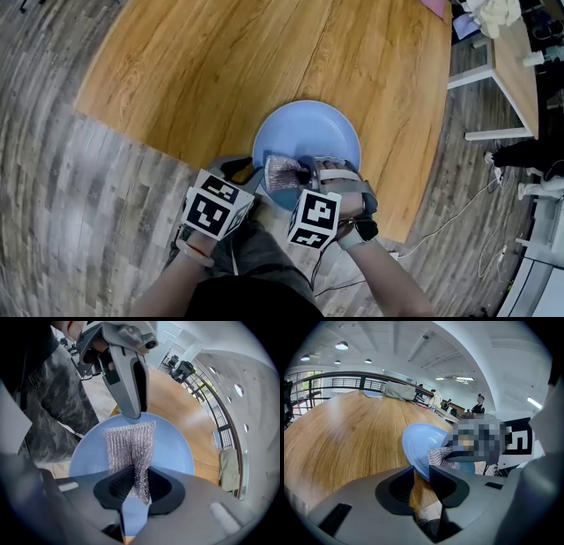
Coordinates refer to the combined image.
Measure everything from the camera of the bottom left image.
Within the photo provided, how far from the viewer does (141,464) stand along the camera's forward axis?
103mm

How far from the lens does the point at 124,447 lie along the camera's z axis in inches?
4.67

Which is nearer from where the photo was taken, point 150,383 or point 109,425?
point 109,425

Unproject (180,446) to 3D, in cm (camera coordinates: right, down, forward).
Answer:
(10.4, 3.6, 15.0)

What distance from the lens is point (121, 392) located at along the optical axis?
0.07 metres

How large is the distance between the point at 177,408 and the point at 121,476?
11.52 inches

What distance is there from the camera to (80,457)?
75 millimetres

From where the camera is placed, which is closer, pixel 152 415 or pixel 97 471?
pixel 97 471

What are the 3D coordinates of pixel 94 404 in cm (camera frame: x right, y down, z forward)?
(-72.4, -44.3, 88.5)

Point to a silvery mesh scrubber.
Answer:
[132, 441]

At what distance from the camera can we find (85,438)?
8.1 cm

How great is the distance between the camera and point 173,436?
0.15 metres

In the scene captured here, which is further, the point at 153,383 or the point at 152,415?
the point at 153,383

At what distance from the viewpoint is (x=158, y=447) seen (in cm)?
14.7

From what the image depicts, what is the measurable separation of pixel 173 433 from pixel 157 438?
42 mm

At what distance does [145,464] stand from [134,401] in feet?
0.31

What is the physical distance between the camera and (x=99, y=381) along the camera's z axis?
1.05m

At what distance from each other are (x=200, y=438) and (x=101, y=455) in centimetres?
38.0
